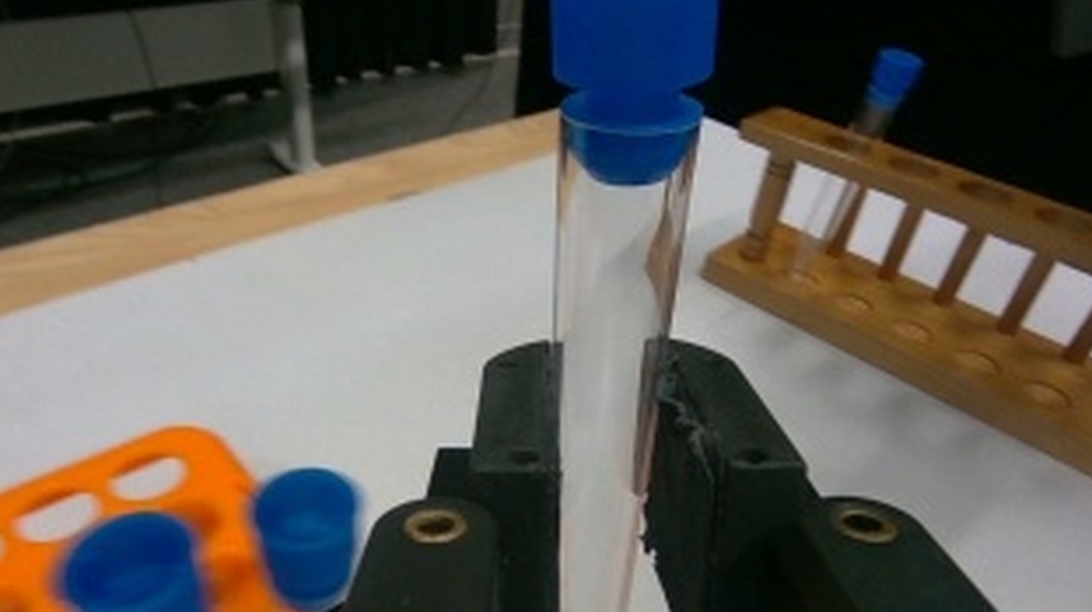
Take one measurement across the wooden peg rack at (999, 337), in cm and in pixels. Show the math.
Real size: about 9.2 cm
Edge pixels: (964, 412), (1039, 197)
Size in pixels = sqrt((1039 - 964)^2 + (412 - 197)^2) = 228 px
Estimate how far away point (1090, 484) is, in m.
0.30
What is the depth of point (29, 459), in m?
0.26
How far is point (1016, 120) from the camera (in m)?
0.86
